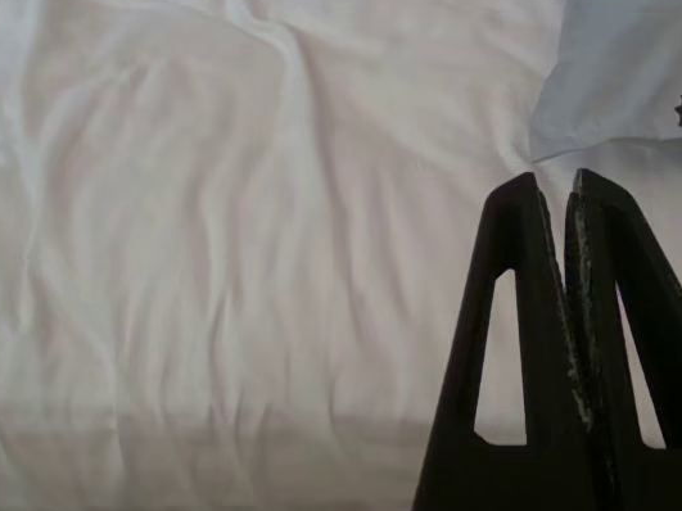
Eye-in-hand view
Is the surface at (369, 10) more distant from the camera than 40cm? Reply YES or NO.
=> YES.
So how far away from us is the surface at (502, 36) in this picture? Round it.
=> 56cm.
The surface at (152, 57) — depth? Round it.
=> 59cm.
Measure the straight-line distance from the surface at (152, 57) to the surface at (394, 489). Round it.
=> 33cm.
